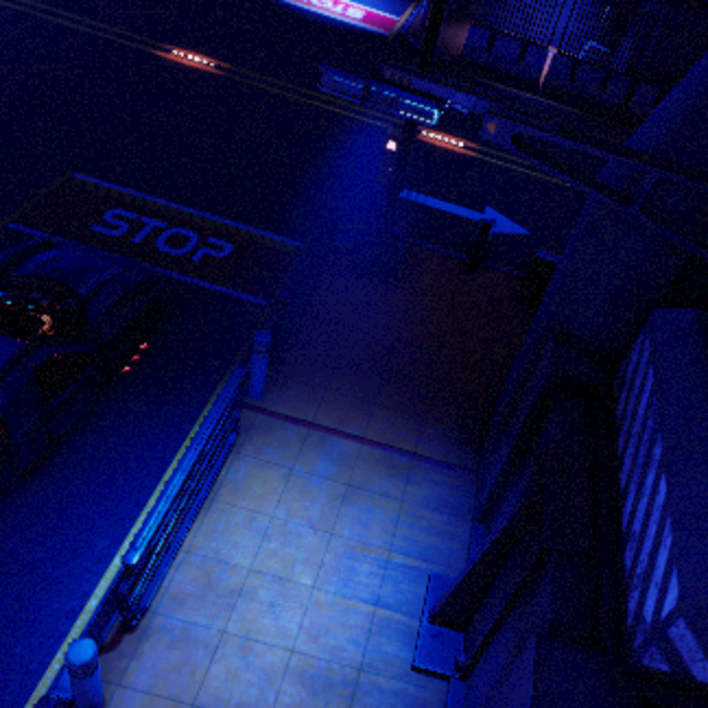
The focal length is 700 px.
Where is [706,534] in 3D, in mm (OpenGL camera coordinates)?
(2227, -1131, -4160)

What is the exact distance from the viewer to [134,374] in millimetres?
9861

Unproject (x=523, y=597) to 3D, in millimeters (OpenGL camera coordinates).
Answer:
(1482, -2077, -5928)

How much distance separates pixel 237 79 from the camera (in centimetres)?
1690

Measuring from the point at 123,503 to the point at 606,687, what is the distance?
578 centimetres

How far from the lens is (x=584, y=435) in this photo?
642cm

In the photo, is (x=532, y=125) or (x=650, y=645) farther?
(x=650, y=645)

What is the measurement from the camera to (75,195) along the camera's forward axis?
1250cm

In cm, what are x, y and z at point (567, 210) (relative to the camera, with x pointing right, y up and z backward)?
(494, 330, -1536)

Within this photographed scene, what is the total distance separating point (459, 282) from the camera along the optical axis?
12293 millimetres

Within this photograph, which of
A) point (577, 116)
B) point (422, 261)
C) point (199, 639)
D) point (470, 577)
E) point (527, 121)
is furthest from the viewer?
point (577, 116)

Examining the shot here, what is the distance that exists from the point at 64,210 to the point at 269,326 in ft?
13.8

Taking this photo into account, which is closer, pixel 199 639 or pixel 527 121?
pixel 527 121

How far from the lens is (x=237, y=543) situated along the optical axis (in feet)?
26.6

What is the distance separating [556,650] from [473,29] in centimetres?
1930

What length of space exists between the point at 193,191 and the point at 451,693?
31.6 feet

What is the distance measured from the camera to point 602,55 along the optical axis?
1928 cm

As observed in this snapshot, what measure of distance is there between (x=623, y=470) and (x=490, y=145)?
13.0 m

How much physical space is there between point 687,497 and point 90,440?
7005mm

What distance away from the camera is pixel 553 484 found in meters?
5.90

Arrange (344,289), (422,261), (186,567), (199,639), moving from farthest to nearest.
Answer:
(422,261) > (344,289) > (186,567) > (199,639)

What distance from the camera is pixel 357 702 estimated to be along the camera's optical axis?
704 centimetres
